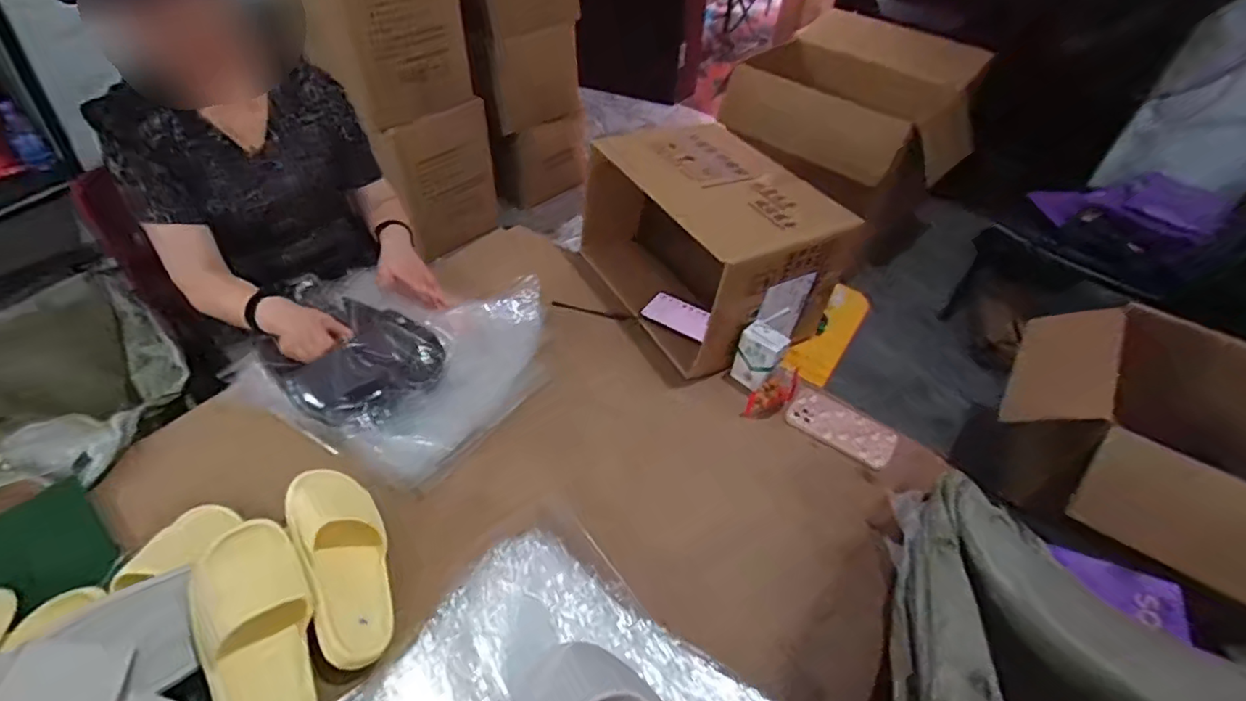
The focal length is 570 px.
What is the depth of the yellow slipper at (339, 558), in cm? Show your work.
Edge pixels: (320, 469), (372, 664)
True size across the line of sight ≈ 24.3 cm
Size in pixels = √((372 − 320)² + (664 − 469)²) = 202 px
Distance from the camera = focal length × true size / size in pixels = 570 × 24.3 / 202 = 68.6 cm
